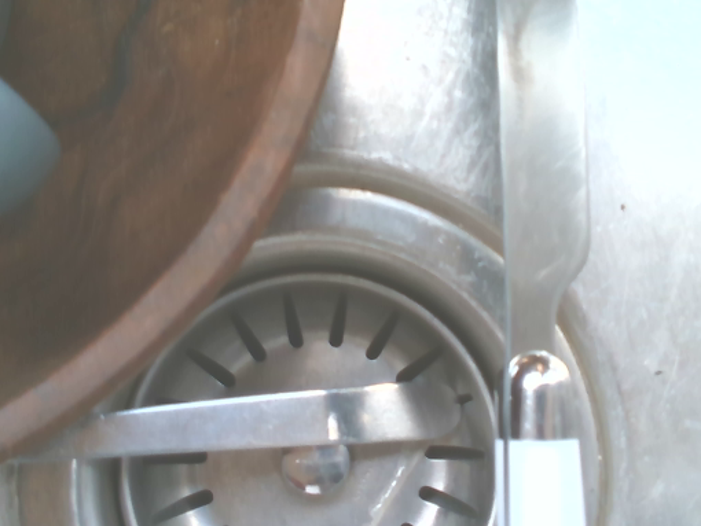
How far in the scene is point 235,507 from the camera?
0.170 meters

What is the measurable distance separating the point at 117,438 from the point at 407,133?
8.1 cm

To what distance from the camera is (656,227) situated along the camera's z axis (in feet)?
0.550

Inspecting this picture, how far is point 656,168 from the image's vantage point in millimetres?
168

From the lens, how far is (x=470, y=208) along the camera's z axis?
0.166 m

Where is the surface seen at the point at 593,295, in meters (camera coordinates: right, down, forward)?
(0.048, 0.007, 0.166)

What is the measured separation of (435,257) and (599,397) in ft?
0.139

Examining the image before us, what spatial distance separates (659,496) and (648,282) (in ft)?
0.137

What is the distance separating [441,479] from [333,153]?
0.070 metres

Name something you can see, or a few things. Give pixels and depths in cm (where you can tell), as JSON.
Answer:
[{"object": "flat metal strip", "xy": [282, 420], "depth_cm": 15.2}, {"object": "slotted drain strainer", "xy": [316, 474]}, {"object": "knife", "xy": [542, 214]}]

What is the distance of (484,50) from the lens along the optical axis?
0.170 meters

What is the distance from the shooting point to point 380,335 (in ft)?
0.560

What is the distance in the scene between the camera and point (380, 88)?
0.169 metres

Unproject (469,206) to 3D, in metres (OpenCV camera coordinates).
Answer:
(0.024, -0.011, 0.166)

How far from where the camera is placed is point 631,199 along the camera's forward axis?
168 millimetres
